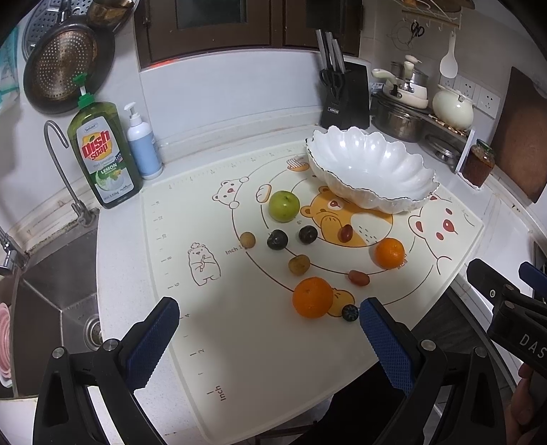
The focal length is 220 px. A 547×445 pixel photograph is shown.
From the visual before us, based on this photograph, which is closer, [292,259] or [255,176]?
[292,259]

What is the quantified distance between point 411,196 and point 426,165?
267 millimetres

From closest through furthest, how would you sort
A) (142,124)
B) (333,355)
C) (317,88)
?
(333,355) < (142,124) < (317,88)

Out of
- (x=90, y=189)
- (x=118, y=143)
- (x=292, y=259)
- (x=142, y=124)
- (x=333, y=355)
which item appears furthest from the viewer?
(x=90, y=189)

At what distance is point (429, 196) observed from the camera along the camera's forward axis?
0.975ft

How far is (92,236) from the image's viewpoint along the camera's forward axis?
13.56 inches

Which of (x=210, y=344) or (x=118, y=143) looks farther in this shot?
(x=118, y=143)

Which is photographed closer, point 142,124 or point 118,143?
point 118,143

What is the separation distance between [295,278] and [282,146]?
0.375m

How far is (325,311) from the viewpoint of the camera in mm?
224

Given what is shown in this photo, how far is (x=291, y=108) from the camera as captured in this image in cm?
61.7

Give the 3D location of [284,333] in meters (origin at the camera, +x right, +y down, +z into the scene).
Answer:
(0.014, 0.127, 0.230)

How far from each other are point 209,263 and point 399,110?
2.448 ft

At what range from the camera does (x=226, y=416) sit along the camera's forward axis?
15.8 cm

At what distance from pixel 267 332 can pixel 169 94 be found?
52.3cm

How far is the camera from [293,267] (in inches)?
10.76

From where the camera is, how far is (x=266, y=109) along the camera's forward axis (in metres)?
0.580

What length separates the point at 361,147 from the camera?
0.492 m

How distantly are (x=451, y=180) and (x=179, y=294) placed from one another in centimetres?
74.6

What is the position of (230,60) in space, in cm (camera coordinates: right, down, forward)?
(-10.4, -40.5, 42.8)

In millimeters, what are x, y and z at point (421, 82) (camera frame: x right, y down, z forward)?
(504, -488, 507)

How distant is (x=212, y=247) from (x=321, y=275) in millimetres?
163

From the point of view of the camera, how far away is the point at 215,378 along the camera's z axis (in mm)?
189
